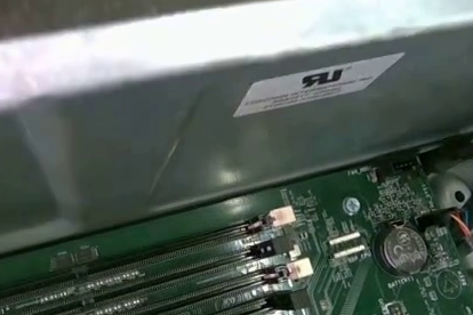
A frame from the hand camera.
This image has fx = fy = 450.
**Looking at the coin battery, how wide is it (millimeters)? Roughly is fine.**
22 millimetres

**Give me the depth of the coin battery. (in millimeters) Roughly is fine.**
190 millimetres

